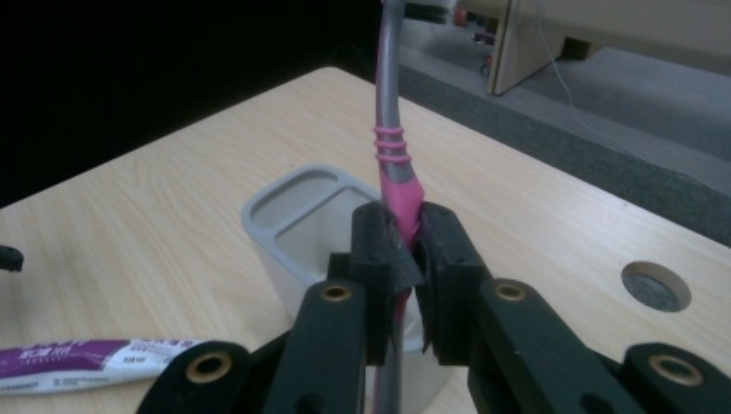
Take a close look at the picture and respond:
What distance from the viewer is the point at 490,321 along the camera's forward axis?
0.210ft

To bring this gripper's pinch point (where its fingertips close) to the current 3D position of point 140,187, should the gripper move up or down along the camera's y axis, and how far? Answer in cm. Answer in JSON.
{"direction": "up", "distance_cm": 3.0}

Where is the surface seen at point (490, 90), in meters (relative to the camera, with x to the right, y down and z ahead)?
(0.583, -0.538, 1.732)

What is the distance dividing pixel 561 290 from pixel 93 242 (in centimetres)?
45.3

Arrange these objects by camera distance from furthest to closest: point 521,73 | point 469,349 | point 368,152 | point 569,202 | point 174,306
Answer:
point 521,73 > point 368,152 > point 569,202 > point 174,306 > point 469,349

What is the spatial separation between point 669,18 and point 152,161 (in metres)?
1.538

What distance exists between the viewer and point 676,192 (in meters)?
1.287

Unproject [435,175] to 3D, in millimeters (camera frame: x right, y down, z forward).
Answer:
(81, -36, 429)

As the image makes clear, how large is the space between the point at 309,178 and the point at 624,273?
0.288 metres

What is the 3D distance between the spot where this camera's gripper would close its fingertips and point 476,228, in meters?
0.277

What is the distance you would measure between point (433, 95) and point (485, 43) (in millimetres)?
608

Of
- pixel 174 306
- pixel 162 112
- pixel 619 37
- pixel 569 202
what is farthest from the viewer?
pixel 619 37

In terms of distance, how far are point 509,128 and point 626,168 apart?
1.488 feet

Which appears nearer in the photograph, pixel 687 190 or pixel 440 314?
pixel 440 314

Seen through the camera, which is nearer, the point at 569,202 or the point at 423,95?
the point at 569,202

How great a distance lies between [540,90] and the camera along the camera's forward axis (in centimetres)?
175.9

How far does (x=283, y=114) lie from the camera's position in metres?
0.536

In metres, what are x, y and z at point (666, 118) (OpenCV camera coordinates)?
(1.283, -0.376, 1.580)

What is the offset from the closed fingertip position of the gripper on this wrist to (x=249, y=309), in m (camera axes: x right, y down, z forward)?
(-0.108, 0.082, 0.210)

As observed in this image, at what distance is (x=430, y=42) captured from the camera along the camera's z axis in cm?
218.5

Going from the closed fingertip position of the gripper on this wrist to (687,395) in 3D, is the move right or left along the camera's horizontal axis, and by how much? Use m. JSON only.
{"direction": "right", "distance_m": 0.033}

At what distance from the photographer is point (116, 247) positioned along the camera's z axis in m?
0.378

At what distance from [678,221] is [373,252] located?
153.7cm

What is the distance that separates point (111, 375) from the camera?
10.59 inches

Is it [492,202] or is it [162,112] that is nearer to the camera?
[492,202]

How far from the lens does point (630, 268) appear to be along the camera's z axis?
0.333 m

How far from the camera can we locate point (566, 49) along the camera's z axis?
198.8 cm
